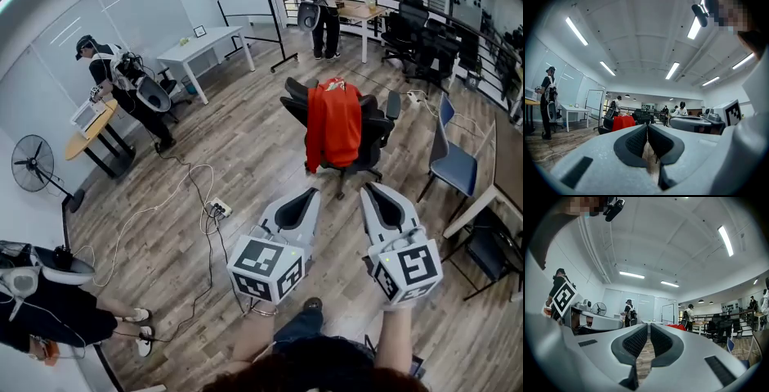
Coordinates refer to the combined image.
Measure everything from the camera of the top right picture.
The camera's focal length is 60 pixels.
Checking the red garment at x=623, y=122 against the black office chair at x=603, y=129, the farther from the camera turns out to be the black office chair.
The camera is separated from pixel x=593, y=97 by 2.24 m.
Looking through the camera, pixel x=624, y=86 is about 4.21 m away.
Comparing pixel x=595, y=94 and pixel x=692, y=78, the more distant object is pixel x=692, y=78.
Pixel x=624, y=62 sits 3.24 m from the camera.
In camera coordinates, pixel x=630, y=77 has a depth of 4.36 m.
